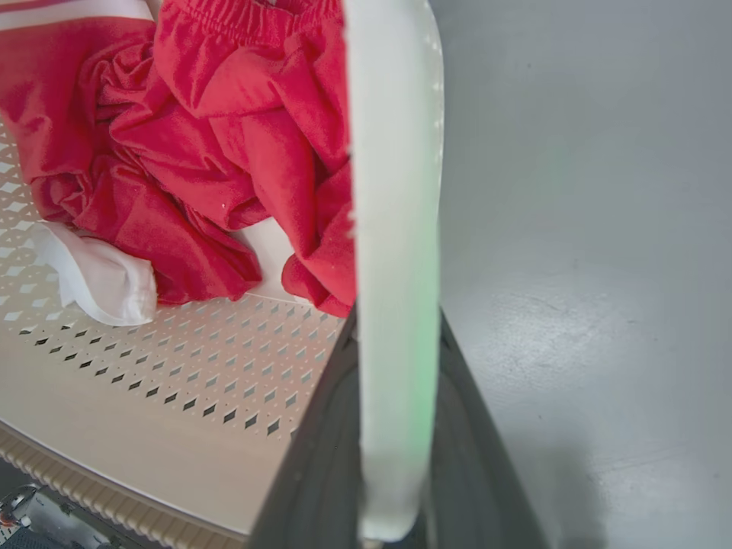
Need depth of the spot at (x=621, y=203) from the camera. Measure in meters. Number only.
0.192

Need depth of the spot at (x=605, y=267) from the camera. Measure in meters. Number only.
0.207

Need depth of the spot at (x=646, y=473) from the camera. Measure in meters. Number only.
0.242

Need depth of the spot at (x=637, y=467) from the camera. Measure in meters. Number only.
0.242

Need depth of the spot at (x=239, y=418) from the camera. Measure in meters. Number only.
0.199

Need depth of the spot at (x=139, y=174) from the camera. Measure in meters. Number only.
0.246

